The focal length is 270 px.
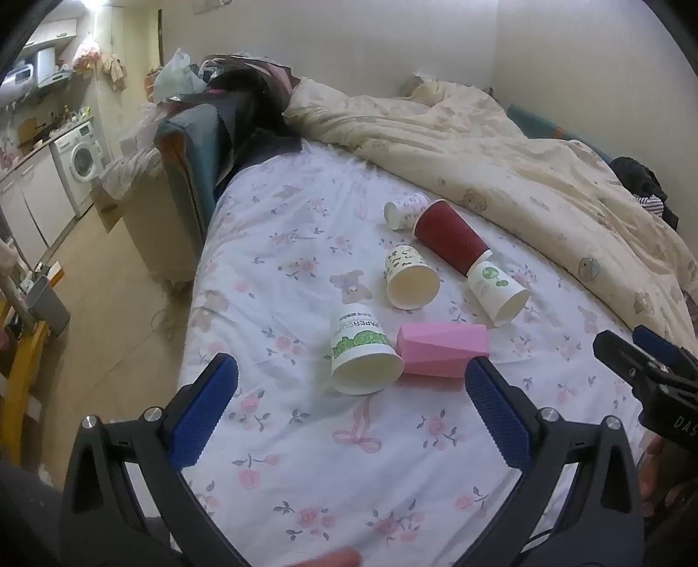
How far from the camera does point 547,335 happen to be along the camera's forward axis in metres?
0.324

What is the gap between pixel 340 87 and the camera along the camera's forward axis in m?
1.222

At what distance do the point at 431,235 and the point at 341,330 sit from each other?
0.814 ft

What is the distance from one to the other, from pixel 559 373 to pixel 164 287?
4.011ft

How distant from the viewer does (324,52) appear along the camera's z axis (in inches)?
42.09

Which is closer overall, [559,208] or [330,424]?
[330,424]

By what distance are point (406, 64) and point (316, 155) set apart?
1054mm

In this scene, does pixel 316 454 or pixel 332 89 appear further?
pixel 332 89

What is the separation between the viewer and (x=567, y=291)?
369mm

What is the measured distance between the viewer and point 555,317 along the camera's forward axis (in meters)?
0.339

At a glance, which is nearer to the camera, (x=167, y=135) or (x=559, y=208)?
(x=167, y=135)

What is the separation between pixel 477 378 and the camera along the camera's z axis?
9.4cm

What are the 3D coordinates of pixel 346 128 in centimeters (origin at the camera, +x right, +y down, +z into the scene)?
(-1.4, -45.9, 72.4)

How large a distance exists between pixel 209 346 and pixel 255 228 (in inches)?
9.10

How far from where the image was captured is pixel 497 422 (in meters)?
0.075

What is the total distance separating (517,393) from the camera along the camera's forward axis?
0.240ft

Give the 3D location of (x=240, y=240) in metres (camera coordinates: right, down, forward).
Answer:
(-0.177, -0.063, 0.404)

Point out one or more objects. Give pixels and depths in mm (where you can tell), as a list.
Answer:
- green-logo cup (497,290): 319 mm
- flowered bed sheet (306,458): 208 mm
- pink faceted cup (443,349): 255 mm
- floor (109,297)
- red cup (452,238): 405 mm
- washing machine (81,159)
